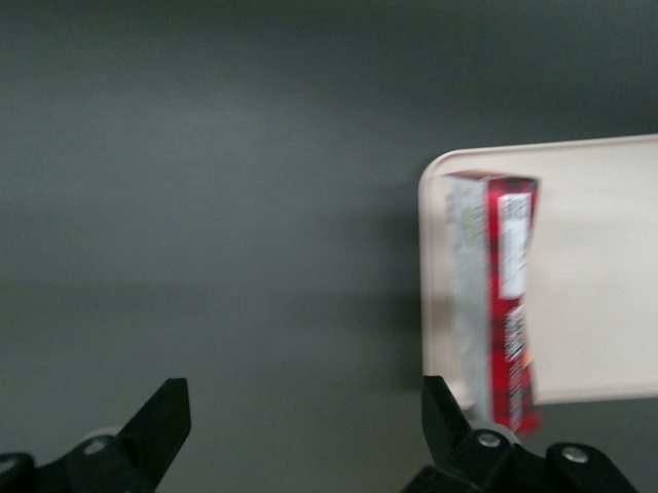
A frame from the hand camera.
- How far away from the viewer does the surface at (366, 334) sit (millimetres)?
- About 410 mm.
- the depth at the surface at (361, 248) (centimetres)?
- About 39.0 cm.
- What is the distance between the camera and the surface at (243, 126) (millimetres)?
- About 367 mm.
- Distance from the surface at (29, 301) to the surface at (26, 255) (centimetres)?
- About 4.9 cm.
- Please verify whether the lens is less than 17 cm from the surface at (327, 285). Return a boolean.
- False
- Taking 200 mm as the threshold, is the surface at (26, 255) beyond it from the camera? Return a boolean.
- True
